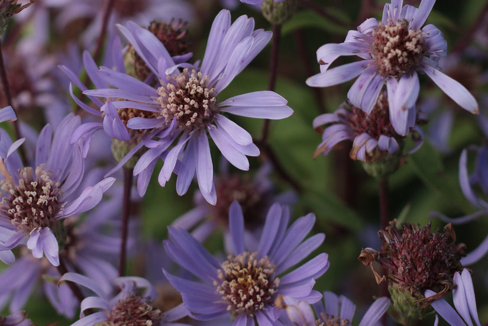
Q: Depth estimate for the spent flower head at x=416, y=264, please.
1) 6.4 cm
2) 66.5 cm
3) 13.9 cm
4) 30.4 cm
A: 3
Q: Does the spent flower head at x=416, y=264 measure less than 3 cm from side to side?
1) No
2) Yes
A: 2
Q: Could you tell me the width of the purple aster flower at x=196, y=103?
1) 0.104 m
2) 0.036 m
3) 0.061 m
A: 2
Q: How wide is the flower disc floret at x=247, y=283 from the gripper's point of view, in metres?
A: 0.011 m.
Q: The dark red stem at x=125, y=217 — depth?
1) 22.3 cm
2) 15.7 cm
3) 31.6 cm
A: 2
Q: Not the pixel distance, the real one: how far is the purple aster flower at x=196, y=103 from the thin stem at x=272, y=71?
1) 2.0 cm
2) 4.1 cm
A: 1
